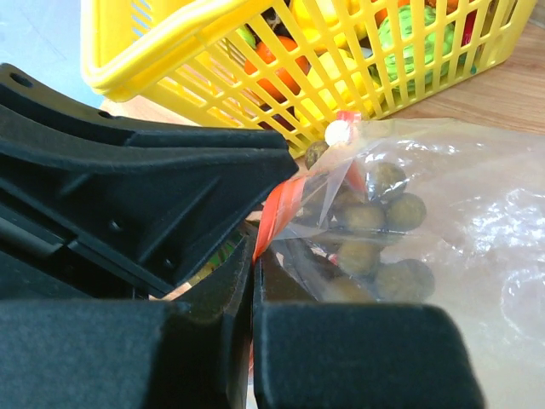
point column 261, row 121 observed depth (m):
0.296
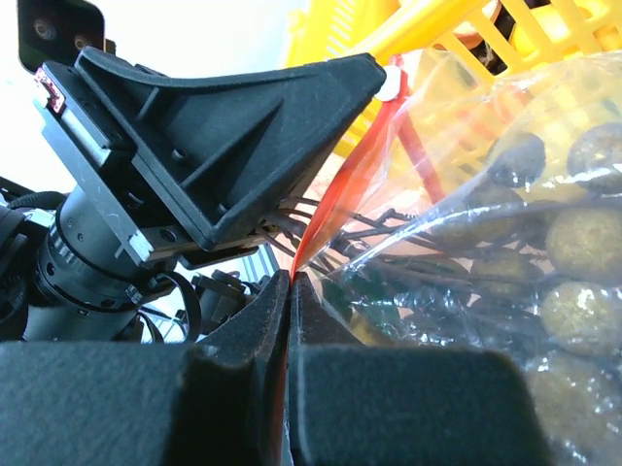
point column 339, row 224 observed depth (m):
0.151
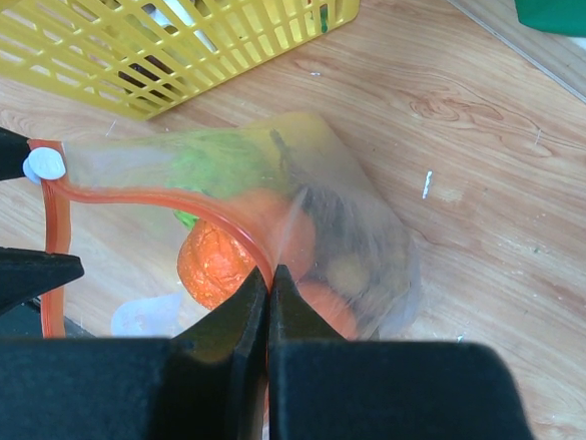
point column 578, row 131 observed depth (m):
0.339
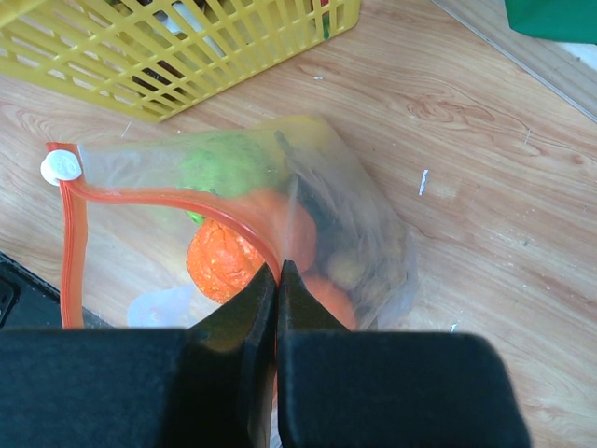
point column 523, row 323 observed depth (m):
0.328
